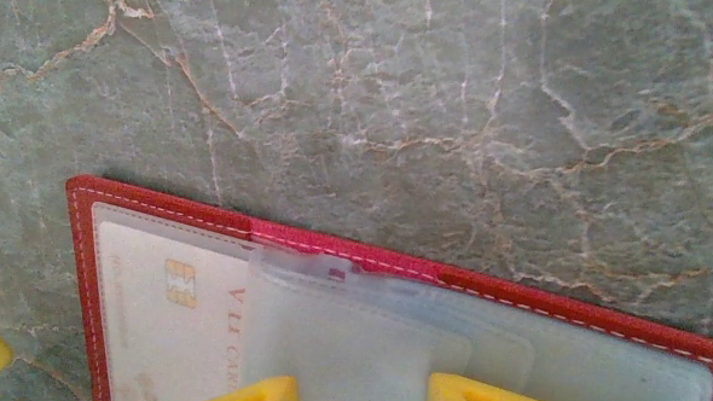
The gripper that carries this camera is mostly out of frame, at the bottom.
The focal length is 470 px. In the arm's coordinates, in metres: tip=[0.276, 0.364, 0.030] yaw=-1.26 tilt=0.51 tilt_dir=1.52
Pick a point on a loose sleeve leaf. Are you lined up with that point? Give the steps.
Loose sleeve leaf: at (366, 354)
Spot straight below the gripper: (366, 388)
Offset right in the picture: about 0.000 m
Offset up in the picture: about 0.007 m
Picture right, in the arm's axes = (cos(yaw), sin(yaw)) = (cos(-1.26), sin(-1.26)) = (0.306, -0.952)
Picture up, in the arm's axes = (-sin(yaw), cos(yaw)) = (0.952, 0.306)
Move = offset right * picture right + offset up * picture up = 0.000 * (0.306, -0.952) + 0.007 * (0.952, 0.306) = (0.007, 0.002) m
New position = tip + move = (0.276, 0.364) + (0.007, 0.002) = (0.283, 0.366) m
Distance to move = sqrt(0.007^2 + 0.002^2) = 0.007 m
Lined up (within 0.02 m)? 0.007 < 0.02, so yes
